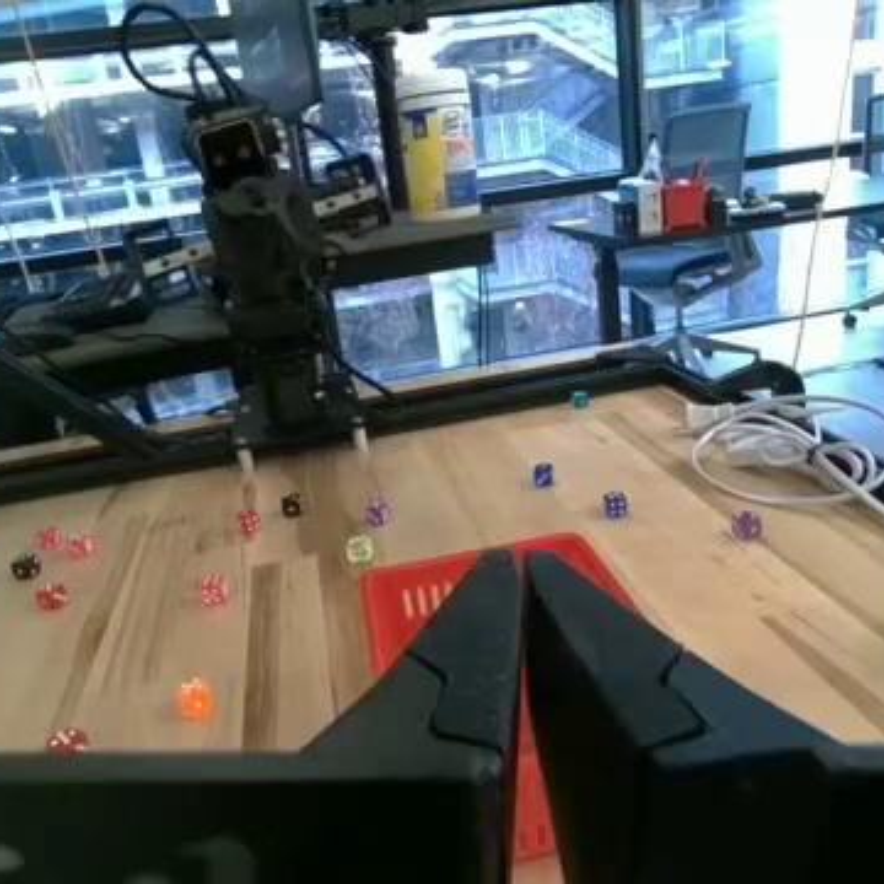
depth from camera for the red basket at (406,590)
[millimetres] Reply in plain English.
387 mm from the camera.
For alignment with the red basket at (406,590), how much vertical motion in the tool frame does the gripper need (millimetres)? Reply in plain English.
Shift 149 mm down to line up.
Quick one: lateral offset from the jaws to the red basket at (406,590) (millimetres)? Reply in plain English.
Probably 34 mm left.
